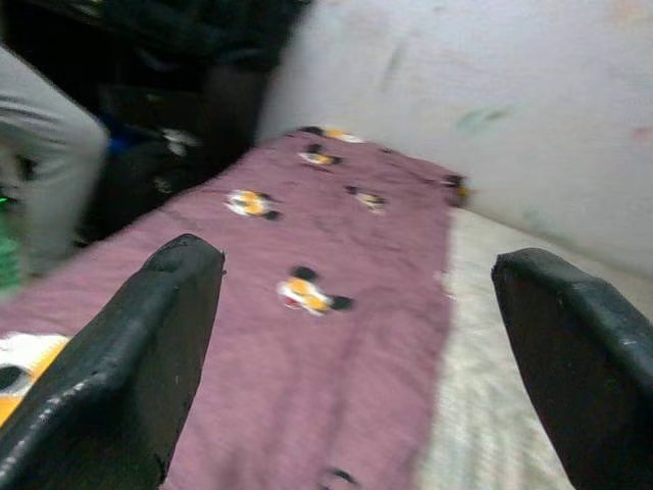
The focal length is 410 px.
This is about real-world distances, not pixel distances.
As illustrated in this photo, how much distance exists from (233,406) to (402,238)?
23.91 inches

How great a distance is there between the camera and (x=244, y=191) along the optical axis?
98.3cm

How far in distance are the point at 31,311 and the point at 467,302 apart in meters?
0.764

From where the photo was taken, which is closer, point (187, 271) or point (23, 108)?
point (187, 271)

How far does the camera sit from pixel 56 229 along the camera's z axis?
98.0 cm

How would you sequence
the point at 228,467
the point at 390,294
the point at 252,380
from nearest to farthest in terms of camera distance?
the point at 228,467 → the point at 252,380 → the point at 390,294

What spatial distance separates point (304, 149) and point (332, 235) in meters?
0.432

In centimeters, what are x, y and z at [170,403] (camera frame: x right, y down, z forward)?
(-2.7, 2.8, 7.2)

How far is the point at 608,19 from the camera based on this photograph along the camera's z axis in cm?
105.2

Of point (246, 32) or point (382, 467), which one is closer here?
point (382, 467)

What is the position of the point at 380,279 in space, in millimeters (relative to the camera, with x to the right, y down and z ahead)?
(107, 74, 827)

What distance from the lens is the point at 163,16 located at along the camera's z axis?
1003mm

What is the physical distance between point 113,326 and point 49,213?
3.567 ft

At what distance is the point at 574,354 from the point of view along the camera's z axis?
0.070 m

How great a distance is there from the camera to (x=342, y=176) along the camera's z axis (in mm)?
1174

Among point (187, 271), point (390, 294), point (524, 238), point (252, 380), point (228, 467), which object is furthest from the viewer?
point (524, 238)

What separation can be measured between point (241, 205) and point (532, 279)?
0.882 m

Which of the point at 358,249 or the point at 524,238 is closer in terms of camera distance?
the point at 358,249

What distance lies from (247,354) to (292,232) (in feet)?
1.183

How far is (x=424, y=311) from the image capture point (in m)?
0.777

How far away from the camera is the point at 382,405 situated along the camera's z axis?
56.1 centimetres

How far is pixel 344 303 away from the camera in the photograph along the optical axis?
0.735m

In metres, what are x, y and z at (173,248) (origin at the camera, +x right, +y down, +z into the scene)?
(-0.031, 0.001, 0.086)
